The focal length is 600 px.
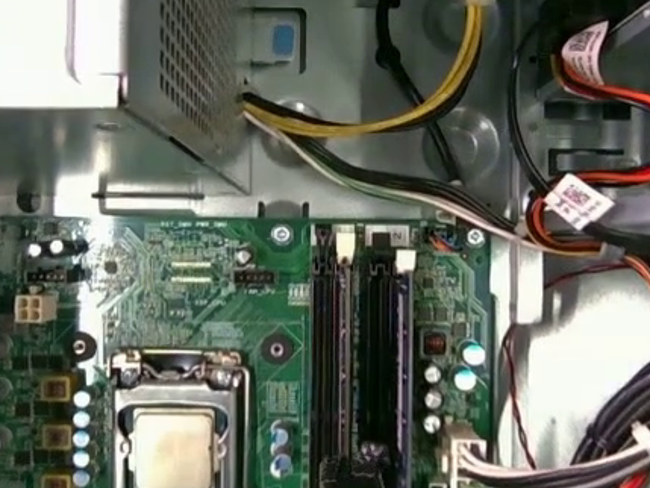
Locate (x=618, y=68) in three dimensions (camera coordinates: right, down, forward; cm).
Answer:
(9.2, -5.5, 18.9)

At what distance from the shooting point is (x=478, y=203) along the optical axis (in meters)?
0.220

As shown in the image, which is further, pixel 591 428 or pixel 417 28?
pixel 417 28

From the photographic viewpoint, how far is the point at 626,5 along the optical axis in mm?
164

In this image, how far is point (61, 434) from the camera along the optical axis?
219 millimetres

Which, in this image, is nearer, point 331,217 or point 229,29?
point 229,29

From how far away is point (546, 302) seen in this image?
0.243 metres

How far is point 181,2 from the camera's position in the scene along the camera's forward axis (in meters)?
0.120

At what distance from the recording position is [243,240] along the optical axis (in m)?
0.228

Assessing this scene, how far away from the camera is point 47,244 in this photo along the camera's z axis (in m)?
0.225

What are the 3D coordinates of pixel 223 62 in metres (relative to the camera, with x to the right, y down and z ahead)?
(-0.030, -0.053, 0.174)

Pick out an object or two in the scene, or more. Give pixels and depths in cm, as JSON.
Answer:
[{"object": "green motherboard", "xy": [285, 270], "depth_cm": 22.8}, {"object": "processor socket", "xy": [171, 452], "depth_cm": 22.1}]

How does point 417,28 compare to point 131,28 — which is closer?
point 131,28

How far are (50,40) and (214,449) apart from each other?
0.562 feet

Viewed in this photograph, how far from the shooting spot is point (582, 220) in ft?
0.540

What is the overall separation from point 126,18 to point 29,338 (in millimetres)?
177

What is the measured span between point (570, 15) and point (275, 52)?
113 mm

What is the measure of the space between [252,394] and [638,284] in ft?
0.529
